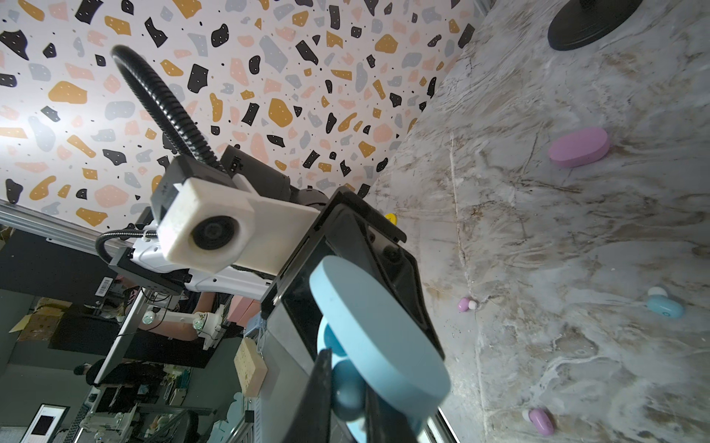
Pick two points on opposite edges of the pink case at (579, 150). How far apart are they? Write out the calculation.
Physical size ≈ 4.4 cm
Edge pixels: (574, 132), (584, 164)
Size in the image = √((584 − 574)² + (164 − 132)²) = 34 px
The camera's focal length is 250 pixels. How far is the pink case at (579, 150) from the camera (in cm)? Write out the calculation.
Depth = focal length × physical size ÷ size in the image = 250 × 4.4 ÷ 34 = 32.4 cm
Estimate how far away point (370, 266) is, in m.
0.121
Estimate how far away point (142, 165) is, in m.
0.590
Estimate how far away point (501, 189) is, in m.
0.410
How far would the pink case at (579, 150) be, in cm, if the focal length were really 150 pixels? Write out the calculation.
Depth = focal length × physical size ÷ size in the image = 150 × 4.4 ÷ 34 = 19.4 cm
